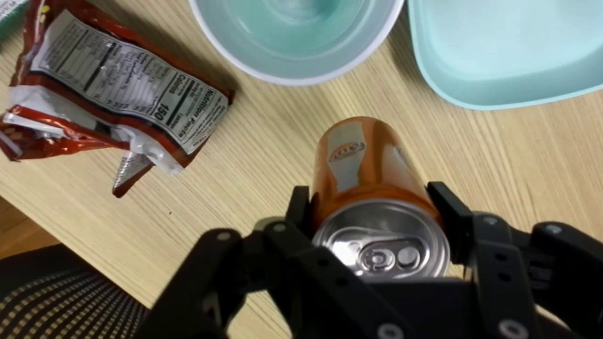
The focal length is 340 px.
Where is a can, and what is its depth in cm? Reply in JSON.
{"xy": [375, 215], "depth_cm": 12.9}
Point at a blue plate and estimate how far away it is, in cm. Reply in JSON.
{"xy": [509, 52], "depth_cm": 26.6}
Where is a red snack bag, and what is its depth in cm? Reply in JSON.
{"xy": [103, 87], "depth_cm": 22.3}
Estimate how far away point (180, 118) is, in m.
0.23
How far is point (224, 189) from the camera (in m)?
0.32
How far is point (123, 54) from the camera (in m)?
0.23
